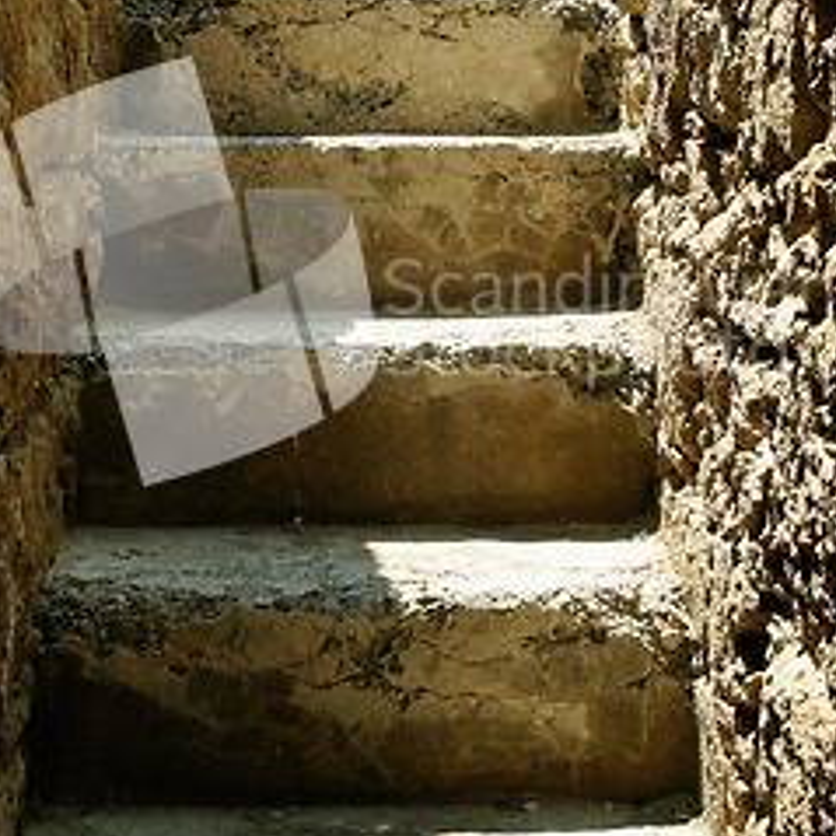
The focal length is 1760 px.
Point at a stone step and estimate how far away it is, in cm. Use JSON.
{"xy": [358, 662], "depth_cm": 218.3}
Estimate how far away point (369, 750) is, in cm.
218.3
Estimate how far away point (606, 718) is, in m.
2.188
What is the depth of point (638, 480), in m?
2.464
